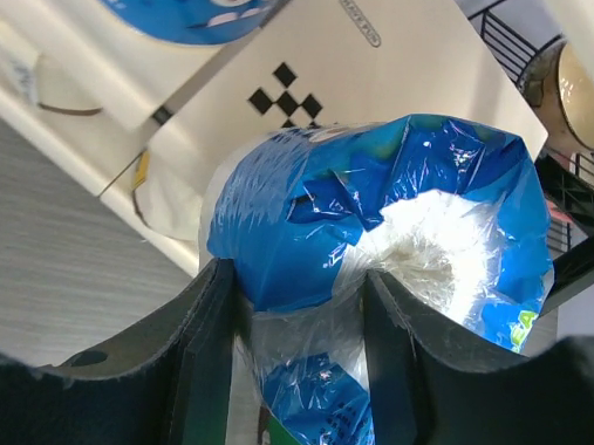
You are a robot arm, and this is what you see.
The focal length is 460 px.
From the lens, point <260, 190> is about 14.2 cm away.
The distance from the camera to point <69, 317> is 40.6 cm.
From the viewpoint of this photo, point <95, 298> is 41.8 cm away.
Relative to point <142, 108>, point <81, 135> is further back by 17.1 cm.
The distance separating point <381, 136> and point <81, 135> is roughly 34.8 cm.
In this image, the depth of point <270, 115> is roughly 26.3 cm.
